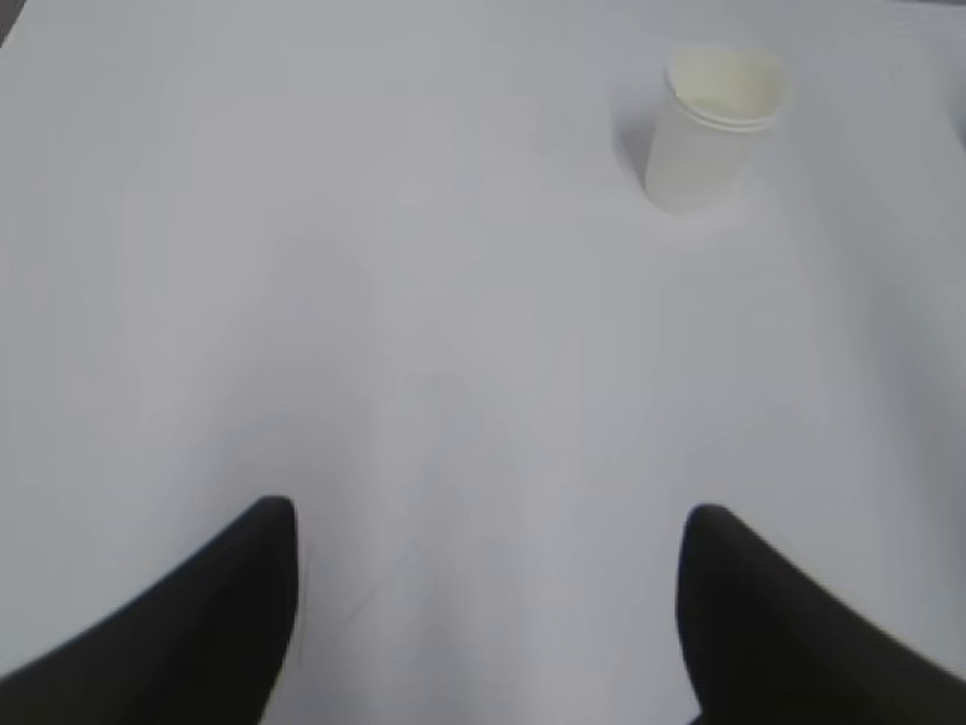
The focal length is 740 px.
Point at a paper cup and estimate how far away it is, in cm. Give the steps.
Location: (726, 91)
Endpoints: (659, 121), (756, 141)
Apparent size = √((756 - 659)² + (141 - 121)²) = 99 px
True size ≈ 5.6 cm
Distance from the camera = focal length × true size / apparent size = 740 × 5.6 / 99 = 41.9 cm
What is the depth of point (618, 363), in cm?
41.3
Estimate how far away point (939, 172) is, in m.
0.529
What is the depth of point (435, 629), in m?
0.323
